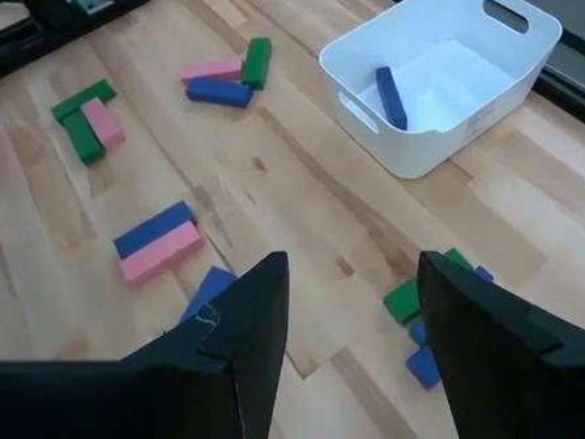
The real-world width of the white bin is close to 21.0 centimetres.
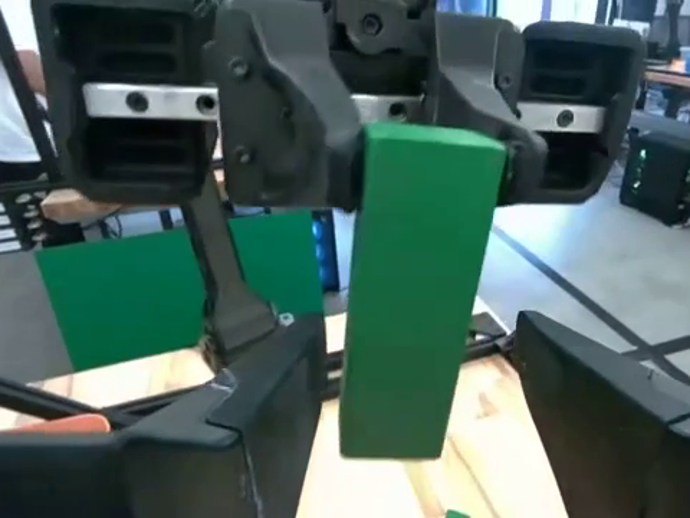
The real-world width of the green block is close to 2.4 centimetres.
